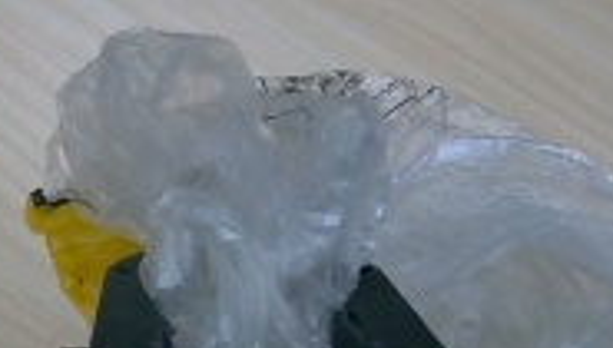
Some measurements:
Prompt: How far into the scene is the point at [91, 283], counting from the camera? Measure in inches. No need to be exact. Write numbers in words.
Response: four inches

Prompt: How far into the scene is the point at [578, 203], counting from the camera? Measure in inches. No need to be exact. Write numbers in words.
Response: five inches

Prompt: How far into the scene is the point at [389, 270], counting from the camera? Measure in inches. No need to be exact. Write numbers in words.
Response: four inches

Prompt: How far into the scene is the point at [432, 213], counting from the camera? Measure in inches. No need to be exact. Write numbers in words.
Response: five inches

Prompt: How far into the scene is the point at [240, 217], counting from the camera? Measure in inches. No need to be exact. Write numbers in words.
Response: four inches

